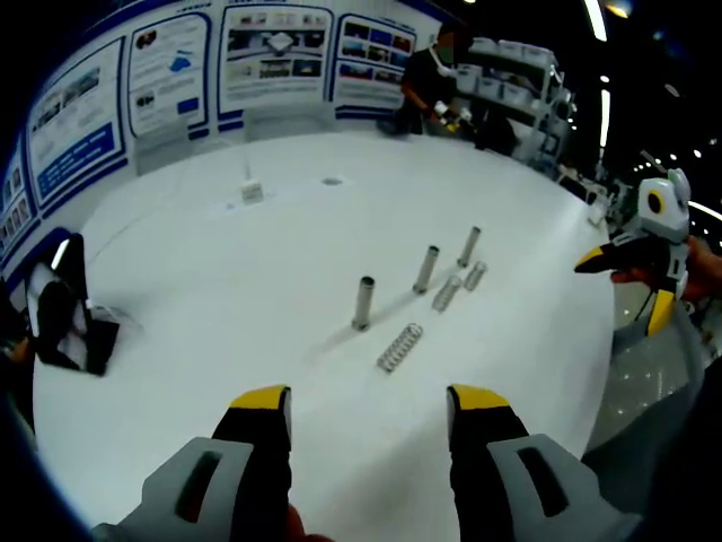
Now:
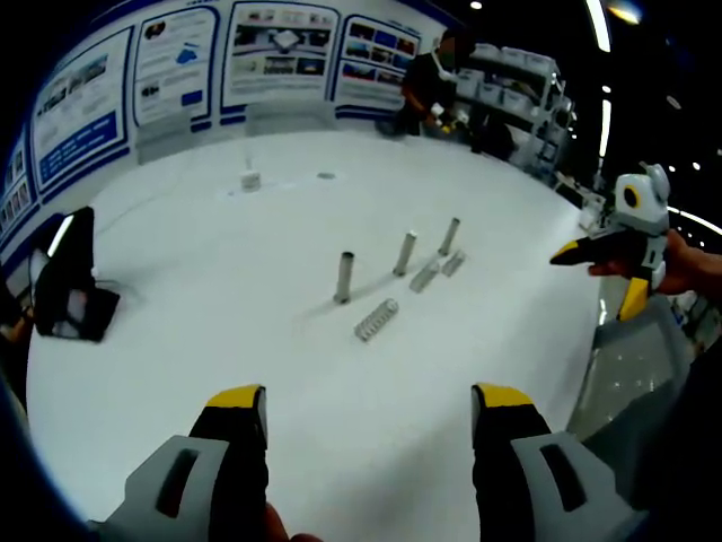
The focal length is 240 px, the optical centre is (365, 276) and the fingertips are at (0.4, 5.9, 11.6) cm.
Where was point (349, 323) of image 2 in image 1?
[371, 354]
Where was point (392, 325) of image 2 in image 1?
[417, 351]
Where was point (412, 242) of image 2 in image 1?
[435, 255]
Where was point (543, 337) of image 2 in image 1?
[566, 349]
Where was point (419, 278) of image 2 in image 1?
[441, 295]
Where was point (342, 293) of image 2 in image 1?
[361, 318]
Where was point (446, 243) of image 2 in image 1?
[465, 253]
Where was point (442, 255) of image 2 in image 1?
[462, 267]
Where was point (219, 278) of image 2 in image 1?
[223, 304]
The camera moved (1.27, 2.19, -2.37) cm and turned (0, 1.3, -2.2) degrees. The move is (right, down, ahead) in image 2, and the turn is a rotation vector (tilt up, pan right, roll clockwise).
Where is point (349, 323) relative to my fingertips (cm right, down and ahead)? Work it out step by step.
In image 1: (371, 354)
Lens distortion: small
Corrected for the turn = (371, 354) rotated by (0, -1.3, 2.2) degrees = (363, 354)
Parallax in y = 354 - 323 = 31 px
Pixels from centre = 354 - 276 = 78 px
Depth = (focal length * move down - pixels from centre * move ahead) / parallax = (240 * 2.19 - 78 * (-2.37)) / 31 = (525.6 - (-184.86)) / 31 = 710.46 / 31 = 22.9 cm
Right of the camera = (x - centre x) * depth / focal length = (349 - 365) * 22.9 / 240 = -1.5 cm
Down from the camera = (y - centre y) * depth / focal length = (323 - 276) * 22.9 / 240 = 4.5 cm
Offset = (right, down, depth) - fingertips = (-1.5, 4.5, 22.9) - (0.4, 5.9, 11.6) = (-1.9, -1.4, 11.3) cm
If I closed now, would that point be between the fingertips? no
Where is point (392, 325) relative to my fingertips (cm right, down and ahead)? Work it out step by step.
In image 1: (417, 351)
Lens distortion: too large to triangulate
Depth ≈ 23.0 cm
Right of the camera = (x - centre x) * depth / focal length = (392 - 365) * 23.0 / 240 = 2.6 cm
Down from the camera = (y - centre y) * depth / focal length = (325 - 276) * 23.0 / 240 = 4.7 cm
Offset = (right, down, depth) - fingertips = (2.6, 4.7, 23.0) - (0.4, 5.9, 11.6) = (2.2, -1.2, 11.4) cm
If I closed now, would that point be between the fingertips? no
